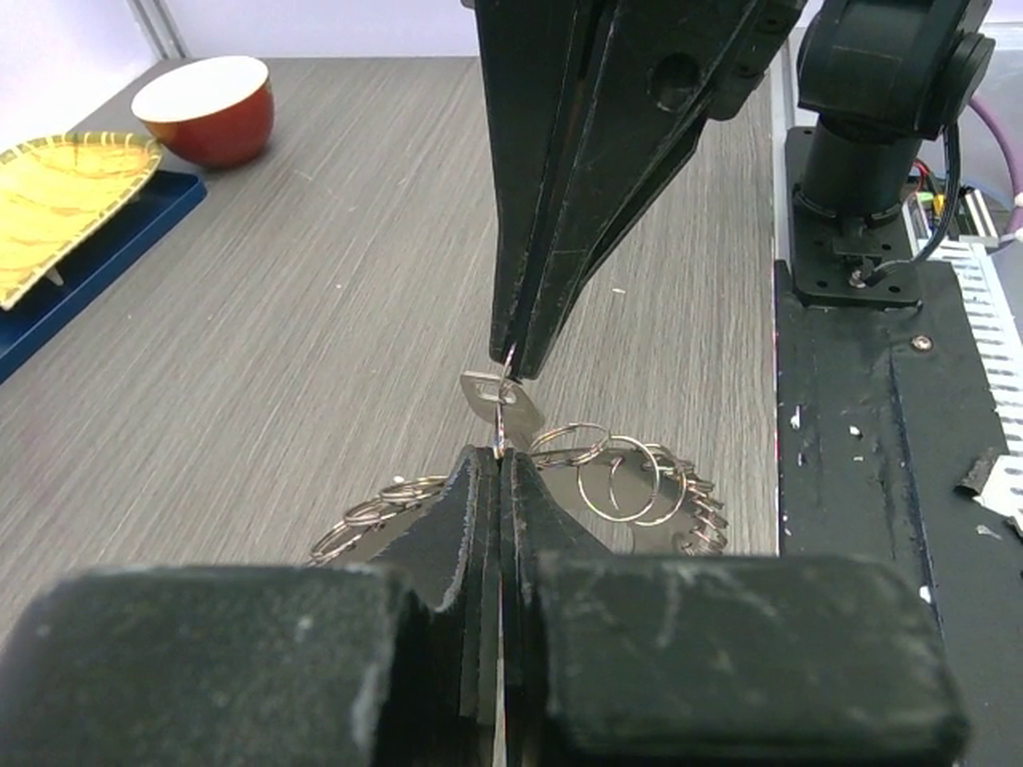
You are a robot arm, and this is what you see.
Across, is the red bowl at x=221, y=135 bigger than 140mm? (Y/N)
Answer:
N.
Depth of the red bowl at x=221, y=135 from the viewer (mm)? Leave out the unit.
Answer:
516
